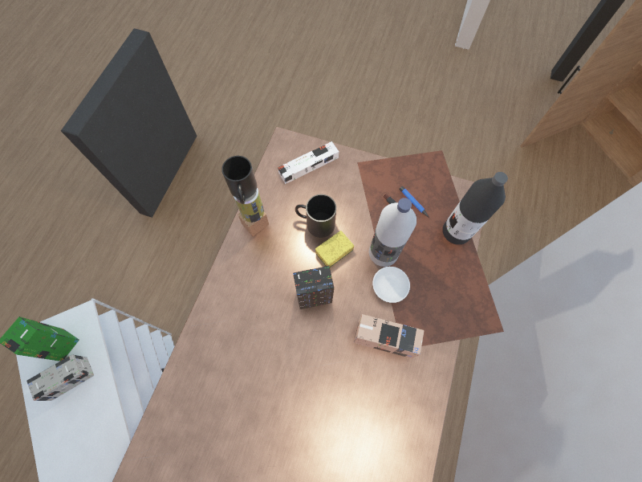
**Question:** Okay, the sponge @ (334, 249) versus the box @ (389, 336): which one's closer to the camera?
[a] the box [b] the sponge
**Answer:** a

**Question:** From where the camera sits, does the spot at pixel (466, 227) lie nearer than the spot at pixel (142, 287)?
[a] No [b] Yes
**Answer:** b

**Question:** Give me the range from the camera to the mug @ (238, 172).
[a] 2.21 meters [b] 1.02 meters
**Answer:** b

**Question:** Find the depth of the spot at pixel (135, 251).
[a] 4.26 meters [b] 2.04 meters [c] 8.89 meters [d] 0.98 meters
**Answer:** b

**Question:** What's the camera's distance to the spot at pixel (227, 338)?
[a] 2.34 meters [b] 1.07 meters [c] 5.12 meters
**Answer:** b

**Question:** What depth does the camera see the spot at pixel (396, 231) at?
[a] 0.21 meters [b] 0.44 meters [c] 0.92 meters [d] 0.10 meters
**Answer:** c

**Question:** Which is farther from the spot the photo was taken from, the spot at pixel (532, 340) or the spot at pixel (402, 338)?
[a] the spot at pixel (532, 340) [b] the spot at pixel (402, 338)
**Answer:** a

